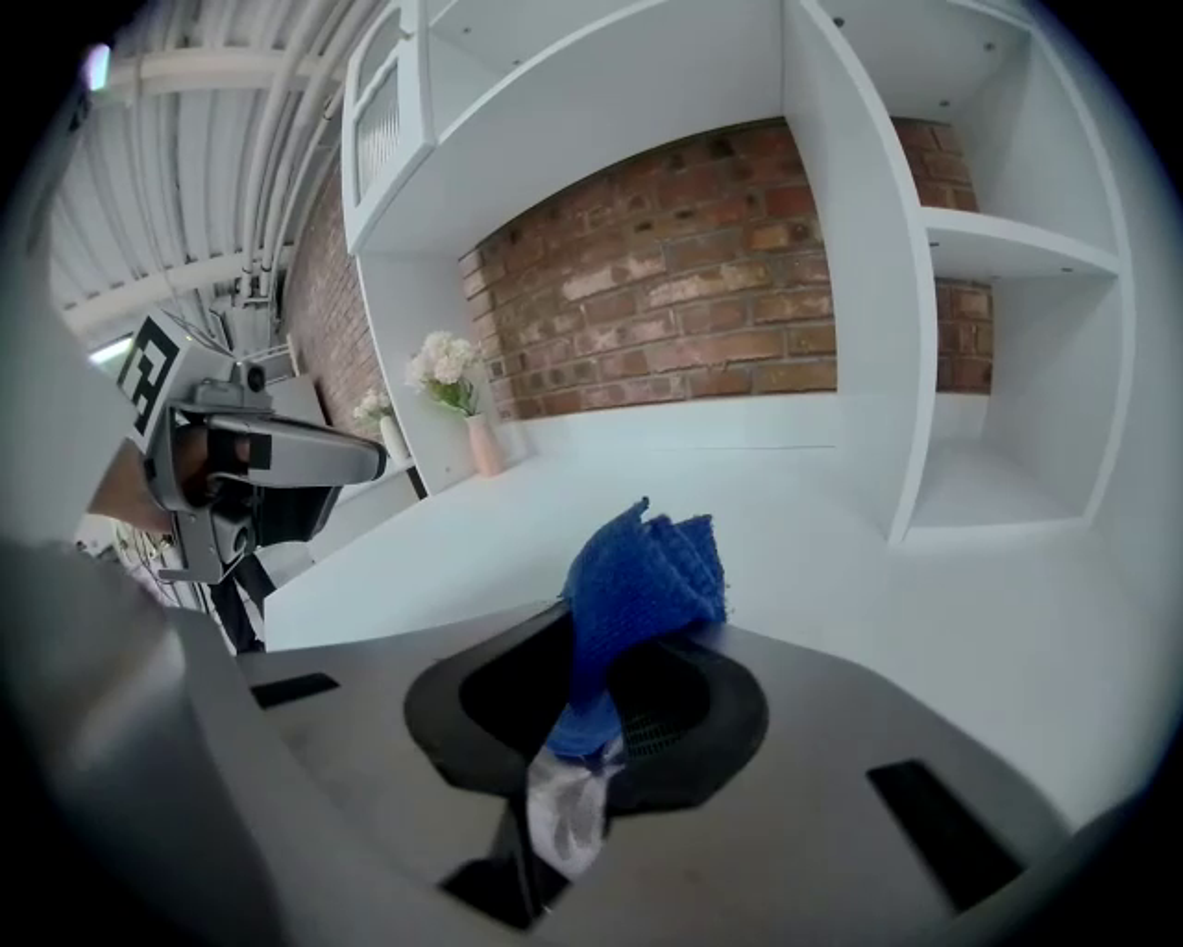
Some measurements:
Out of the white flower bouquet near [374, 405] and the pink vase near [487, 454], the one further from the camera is the white flower bouquet.
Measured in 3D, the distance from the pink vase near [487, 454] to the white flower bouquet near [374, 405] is 0.856 meters.
